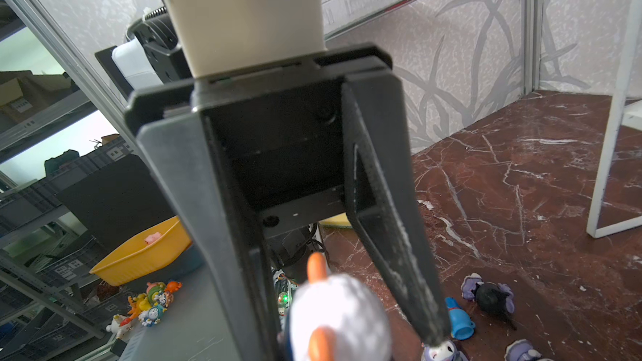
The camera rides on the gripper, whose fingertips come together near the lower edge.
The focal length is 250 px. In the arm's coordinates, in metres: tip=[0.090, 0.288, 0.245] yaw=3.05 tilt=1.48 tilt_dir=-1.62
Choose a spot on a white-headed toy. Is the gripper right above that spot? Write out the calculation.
White-headed toy: at (339, 334)
Going straight down, the gripper lands at: (336, 355)
Offset right in the image: about 0.017 m
Offset up in the image: about -0.020 m, after correcting for the viewing angle (in raw pixels, the point is above the landing spot)
Image right, in the arm's axes = (cos(yaw), sin(yaw)) = (cos(3.05), sin(3.05)) = (-0.996, 0.091)
Image up, in the arm's axes = (-sin(yaw), cos(yaw)) = (-0.091, -0.996)
Move = offset right * image right + offset up * image up = 0.017 * (-0.996, 0.091) + (-0.020) * (-0.091, -0.996) = (-0.015, 0.021) m
Goal = tip + move = (0.090, 0.288) + (-0.015, 0.021) = (0.075, 0.309) m
Length of the move = sqrt((-0.015)^2 + 0.021^2) = 0.026 m
Lined up (within 0.02 m)? 0.026 >= 0.02, so no
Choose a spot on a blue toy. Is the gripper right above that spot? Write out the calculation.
Blue toy: at (460, 319)
Going straight down, the gripper lands at: (336, 355)
Offset right in the image: about 0.074 m
Offset up in the image: about 0.132 m
Image right, in the arm's axes = (cos(yaw), sin(yaw)) = (cos(3.05), sin(3.05)) = (-0.996, 0.091)
Image up, in the arm's axes = (-sin(yaw), cos(yaw)) = (-0.091, -0.996)
Move = offset right * image right + offset up * image up = 0.074 * (-0.996, 0.091) + 0.132 * (-0.091, -0.996) = (-0.086, -0.125) m
Goal = tip + move = (0.090, 0.288) + (-0.086, -0.125) = (0.004, 0.163) m
Length of the move = sqrt((-0.086)^2 + (-0.125)^2) = 0.152 m
Lined up (within 0.02 m)? 0.152 >= 0.02, so no
